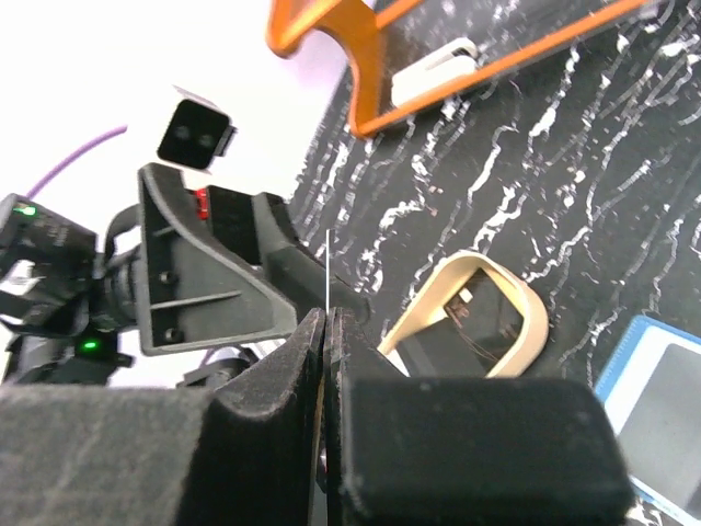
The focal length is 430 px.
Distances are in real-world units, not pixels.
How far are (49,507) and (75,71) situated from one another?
64.1cm

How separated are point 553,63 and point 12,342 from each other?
1.674ft

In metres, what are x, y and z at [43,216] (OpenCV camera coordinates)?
(-0.181, -0.030, 0.250)

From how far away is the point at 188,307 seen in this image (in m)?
0.221

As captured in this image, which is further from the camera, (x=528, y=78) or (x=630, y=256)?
(x=528, y=78)

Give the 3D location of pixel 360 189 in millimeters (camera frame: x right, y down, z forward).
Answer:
(12, -102, 563)

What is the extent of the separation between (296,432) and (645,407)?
0.939ft

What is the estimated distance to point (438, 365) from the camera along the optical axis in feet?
1.232

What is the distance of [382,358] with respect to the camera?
9.7 cm

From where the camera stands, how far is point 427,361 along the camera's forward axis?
0.382m

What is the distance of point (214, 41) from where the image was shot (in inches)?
23.09

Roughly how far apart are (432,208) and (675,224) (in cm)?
22.0

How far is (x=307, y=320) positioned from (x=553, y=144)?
333 millimetres

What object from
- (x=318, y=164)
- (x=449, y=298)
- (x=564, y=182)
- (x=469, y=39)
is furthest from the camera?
(x=318, y=164)

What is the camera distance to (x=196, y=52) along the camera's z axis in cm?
58.0

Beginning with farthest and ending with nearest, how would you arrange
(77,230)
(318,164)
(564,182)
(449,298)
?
(318,164)
(449,298)
(564,182)
(77,230)

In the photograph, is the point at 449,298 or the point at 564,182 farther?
the point at 449,298

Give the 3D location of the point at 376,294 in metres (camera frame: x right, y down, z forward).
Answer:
(0.028, 0.031, 0.492)

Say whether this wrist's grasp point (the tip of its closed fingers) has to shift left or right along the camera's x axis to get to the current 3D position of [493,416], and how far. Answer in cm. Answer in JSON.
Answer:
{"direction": "right", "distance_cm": 1.9}

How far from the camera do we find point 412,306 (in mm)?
391

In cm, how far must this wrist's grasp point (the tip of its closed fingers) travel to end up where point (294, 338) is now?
3.8

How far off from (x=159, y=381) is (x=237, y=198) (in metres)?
0.585

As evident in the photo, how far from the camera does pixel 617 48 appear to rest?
0.353m

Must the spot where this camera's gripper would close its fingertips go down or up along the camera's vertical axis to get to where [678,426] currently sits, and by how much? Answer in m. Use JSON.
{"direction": "down", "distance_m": 0.078}

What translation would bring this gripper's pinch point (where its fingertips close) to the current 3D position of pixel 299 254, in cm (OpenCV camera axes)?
(-2.4, -2.4, 11.6)

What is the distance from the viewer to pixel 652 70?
32.8cm

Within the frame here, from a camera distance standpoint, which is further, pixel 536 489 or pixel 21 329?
pixel 21 329
